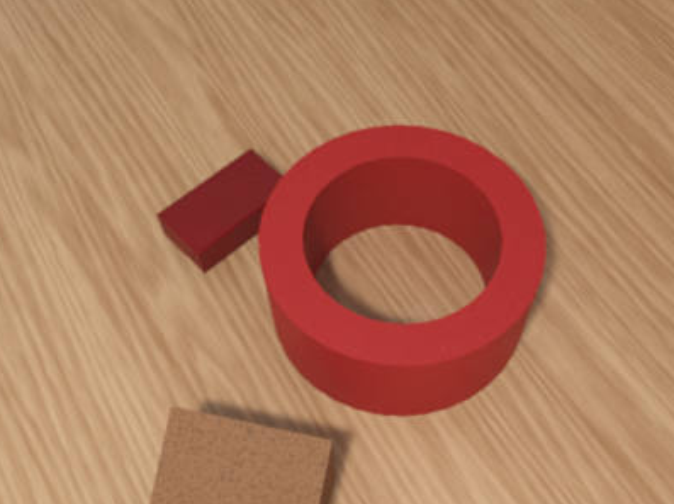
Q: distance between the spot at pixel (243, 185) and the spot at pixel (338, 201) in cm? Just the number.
5

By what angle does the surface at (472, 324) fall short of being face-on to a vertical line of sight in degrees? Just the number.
0

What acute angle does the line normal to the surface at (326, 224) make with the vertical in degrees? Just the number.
90

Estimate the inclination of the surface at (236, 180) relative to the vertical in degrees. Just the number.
90

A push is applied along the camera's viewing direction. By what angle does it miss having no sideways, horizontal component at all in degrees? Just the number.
33

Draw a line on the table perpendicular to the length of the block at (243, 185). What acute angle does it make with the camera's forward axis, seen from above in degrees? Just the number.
43

